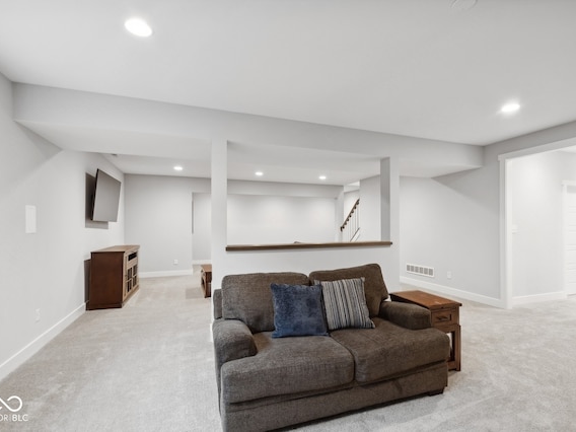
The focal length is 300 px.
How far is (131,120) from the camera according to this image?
10.2ft

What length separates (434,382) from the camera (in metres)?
2.20

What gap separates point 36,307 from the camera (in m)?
3.12

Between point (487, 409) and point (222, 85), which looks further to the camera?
point (222, 85)

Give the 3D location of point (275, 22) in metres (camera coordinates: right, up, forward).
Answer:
(-0.08, 1.24, 1.96)

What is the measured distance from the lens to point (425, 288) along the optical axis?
232 inches

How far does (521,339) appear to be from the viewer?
10.9 ft

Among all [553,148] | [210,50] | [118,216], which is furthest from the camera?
[118,216]

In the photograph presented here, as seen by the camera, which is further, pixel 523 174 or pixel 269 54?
pixel 523 174

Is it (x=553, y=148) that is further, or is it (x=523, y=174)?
(x=523, y=174)

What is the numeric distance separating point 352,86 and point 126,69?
1.98 m

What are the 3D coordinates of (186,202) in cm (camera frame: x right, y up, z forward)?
(-251, 34, 756)

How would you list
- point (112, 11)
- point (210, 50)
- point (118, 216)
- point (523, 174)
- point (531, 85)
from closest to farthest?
1. point (112, 11)
2. point (210, 50)
3. point (531, 85)
4. point (523, 174)
5. point (118, 216)

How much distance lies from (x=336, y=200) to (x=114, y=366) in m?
7.70

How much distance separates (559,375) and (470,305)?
2.25 meters

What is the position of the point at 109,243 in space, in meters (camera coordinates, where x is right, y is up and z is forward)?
(-3.39, -0.53, 5.83)

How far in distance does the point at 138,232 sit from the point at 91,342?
4257 mm

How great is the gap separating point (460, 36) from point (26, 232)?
4.02 metres

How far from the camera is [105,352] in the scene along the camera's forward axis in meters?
3.05

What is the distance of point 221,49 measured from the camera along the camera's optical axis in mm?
2268

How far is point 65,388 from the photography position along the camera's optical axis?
2.38 meters

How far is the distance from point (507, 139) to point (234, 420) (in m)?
5.09

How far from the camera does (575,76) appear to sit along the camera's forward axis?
8.58 ft
